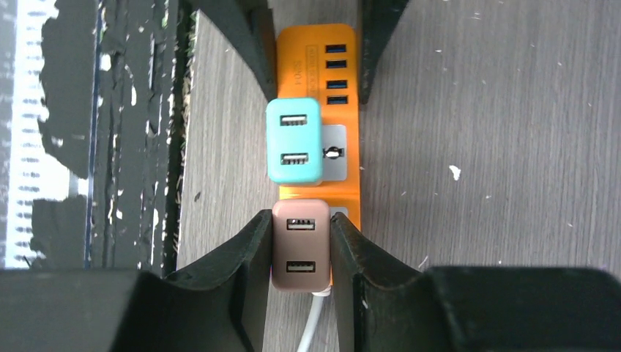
Input: Estimate the camera's range to the teal USB plug at (294,139).
Output: 145 millimetres.
Input: I'd like to know the distance between the brown USB plug at (300,246) and the teal USB plug at (294,139).
Output: 47 millimetres.
Input: How far is the surface at (228,143) located from the surface at (85,292)?
Output: 202 millimetres.
Input: How far is the surface at (544,169) from where the picture was taken?
Output: 209 millimetres.
Input: Checking: how far is the brown USB plug at (300,246) from my camera right now?
Output: 134 millimetres.
Input: Depth reading at the surface at (85,292)?
Output: 32 millimetres.
